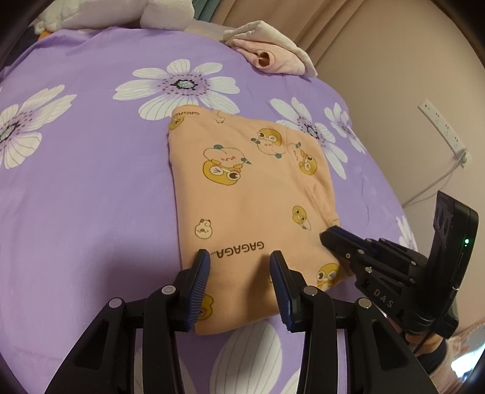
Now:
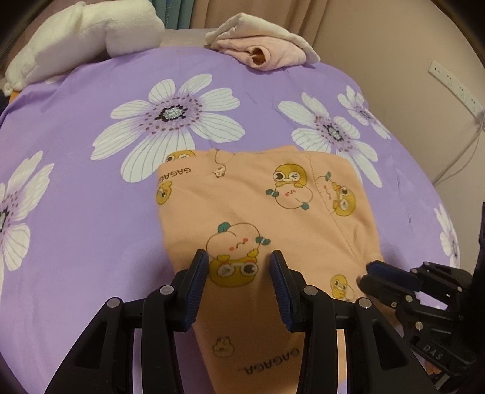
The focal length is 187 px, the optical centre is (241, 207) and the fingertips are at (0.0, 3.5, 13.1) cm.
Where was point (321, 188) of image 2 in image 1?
[291, 151]
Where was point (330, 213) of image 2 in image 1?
[296, 167]
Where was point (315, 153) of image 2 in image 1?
[291, 129]
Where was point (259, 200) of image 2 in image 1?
[245, 142]
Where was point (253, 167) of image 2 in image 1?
[244, 124]
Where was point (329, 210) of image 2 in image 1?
[295, 166]
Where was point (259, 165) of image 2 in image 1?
[248, 124]
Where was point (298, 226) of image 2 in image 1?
[271, 165]
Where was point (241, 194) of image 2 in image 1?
[233, 135]
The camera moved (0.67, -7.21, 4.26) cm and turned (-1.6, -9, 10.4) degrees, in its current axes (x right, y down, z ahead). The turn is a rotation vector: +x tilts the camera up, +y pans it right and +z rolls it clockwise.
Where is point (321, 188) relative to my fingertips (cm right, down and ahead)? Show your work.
Match in image 1: (291, 151)
Lens distortion: too large to triangulate
Estimated depth ≈ 16.7 cm
Right of the camera ≈ 7.6 cm
Down from the camera ≈ -1.8 cm
Offset = (right, down, depth) - fingertips = (7.6, -1.8, 16.7) - (0.0, 3.5, 13.1) = (7.6, -5.3, 3.6) cm
Between the fingers? no
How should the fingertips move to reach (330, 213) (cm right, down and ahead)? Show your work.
Match in image 1: (296, 167)
Lens distortion: small
Corrected for the turn = (296, 167) rotated by (1.6, 9, -10.4) degrees = (321, 146)
Parallax in y = 146 - 213 = -67 px
Pixels from centre = 146 - 207 = -61 px
Depth = (focal length · move down - pixels from centre · move ahead) / parallax = (187 · (-7.21) - (-61) · 4.26) / (-67) = (-1348.27 - (-259.86)) / (-67) = -1088.41 / (-67) = 16.2 cm
Right of the camera ≈ 8.3 cm
Down from the camera ≈ 0.5 cm
Offset = (right, down, depth) - fingertips = (8.3, 0.5, 16.2) - (0.0, 3.5, 13.1) = (8.3, -3.0, 3.1) cm
Between the fingers? no
